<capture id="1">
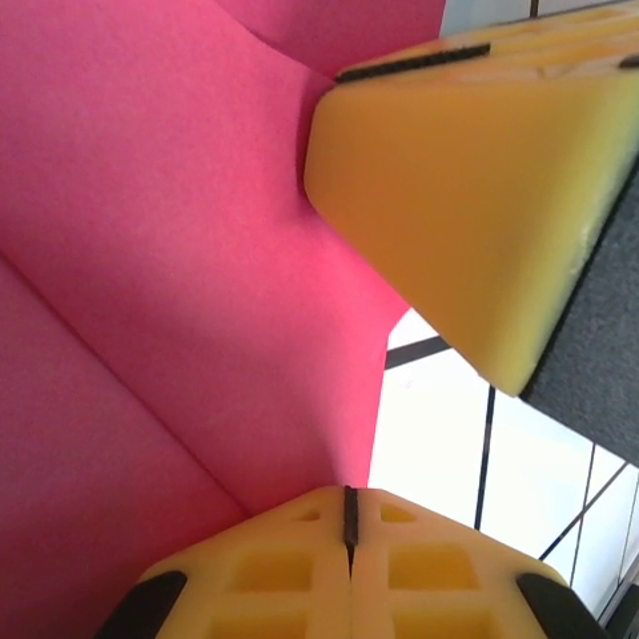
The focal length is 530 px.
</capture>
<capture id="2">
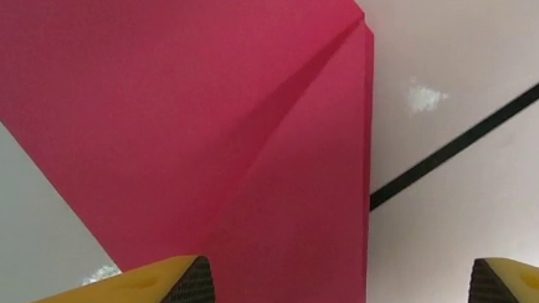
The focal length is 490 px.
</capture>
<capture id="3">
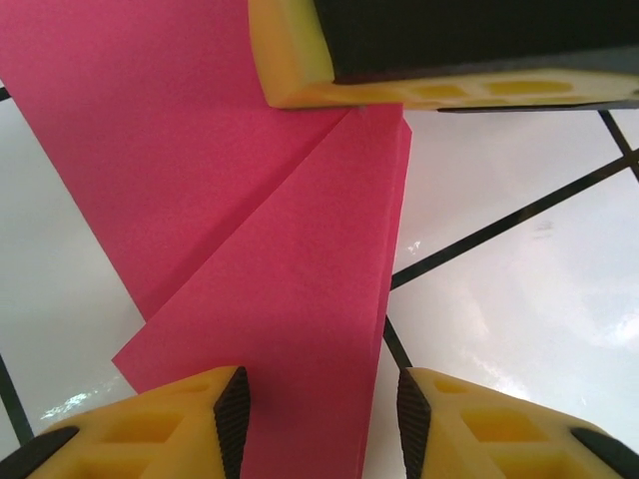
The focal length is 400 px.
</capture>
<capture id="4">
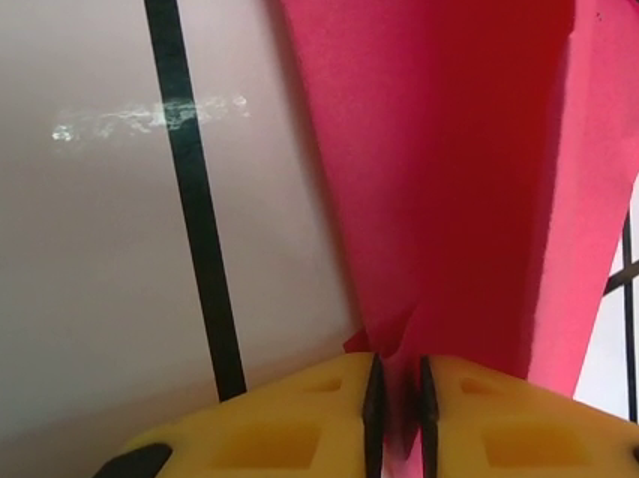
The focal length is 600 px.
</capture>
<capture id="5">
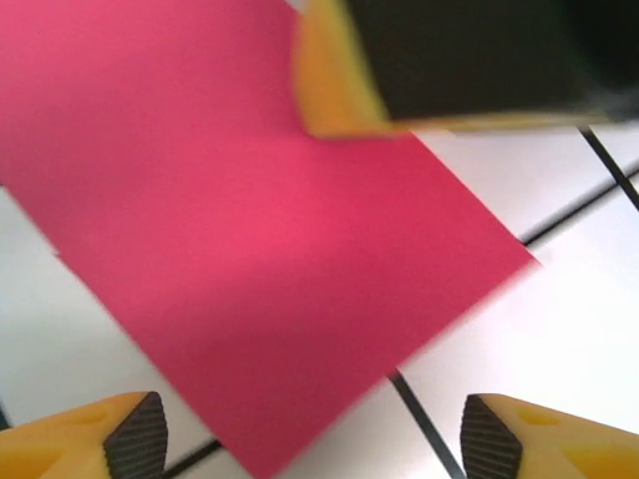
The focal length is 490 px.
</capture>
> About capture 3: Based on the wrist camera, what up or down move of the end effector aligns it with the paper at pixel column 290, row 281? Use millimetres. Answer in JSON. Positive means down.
{"down_mm": -14}
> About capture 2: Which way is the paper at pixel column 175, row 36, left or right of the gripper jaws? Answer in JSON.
{"answer": "left"}
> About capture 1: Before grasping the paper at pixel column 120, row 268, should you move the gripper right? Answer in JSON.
{"answer": false}
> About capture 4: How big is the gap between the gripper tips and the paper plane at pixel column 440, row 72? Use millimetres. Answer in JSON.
{"answer_mm": 50}
